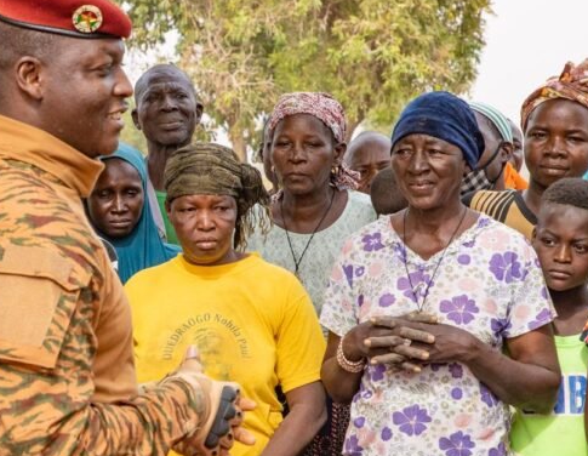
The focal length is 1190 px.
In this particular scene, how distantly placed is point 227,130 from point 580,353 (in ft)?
81.5

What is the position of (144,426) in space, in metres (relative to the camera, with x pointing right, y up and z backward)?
(-0.30, -0.39, -2.35)

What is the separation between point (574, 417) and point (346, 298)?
2.74ft

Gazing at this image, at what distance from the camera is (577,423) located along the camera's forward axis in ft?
12.6

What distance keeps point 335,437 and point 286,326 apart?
2.04 ft

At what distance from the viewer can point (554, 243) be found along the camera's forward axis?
404cm

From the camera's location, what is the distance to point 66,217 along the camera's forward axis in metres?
2.30

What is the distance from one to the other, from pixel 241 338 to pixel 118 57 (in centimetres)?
157

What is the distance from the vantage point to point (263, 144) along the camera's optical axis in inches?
207

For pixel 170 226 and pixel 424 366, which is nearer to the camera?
pixel 424 366

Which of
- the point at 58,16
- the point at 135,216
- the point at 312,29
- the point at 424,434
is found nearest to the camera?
the point at 58,16

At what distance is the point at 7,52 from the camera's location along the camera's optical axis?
2435 millimetres

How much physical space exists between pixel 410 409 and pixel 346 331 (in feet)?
1.21

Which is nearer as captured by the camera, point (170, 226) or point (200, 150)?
point (200, 150)

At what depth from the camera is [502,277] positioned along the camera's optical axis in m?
3.75

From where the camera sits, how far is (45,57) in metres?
2.42

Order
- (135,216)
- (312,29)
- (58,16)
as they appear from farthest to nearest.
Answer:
(312,29)
(135,216)
(58,16)

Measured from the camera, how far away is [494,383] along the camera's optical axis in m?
3.64

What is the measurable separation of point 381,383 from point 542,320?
1.78ft

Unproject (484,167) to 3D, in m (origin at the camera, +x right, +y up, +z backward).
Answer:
(0.85, 0.27, -5.33)

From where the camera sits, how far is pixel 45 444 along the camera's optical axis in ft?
7.09

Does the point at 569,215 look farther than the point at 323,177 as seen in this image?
No

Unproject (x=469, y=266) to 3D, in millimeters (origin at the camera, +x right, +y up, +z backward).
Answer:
(557, -121, -3768)
